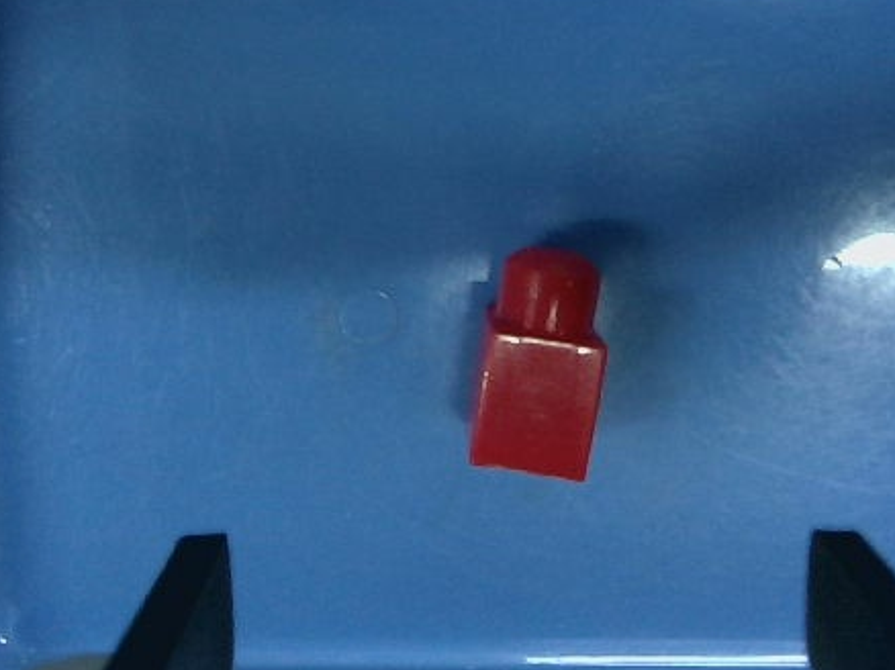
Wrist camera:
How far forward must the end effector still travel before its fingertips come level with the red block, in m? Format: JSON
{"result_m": 0.086}
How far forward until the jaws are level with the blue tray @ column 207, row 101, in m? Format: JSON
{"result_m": 0.113}
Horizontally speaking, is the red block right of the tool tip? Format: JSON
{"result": true}
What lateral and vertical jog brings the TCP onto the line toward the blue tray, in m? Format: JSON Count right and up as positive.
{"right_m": -0.081, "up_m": 0.076}
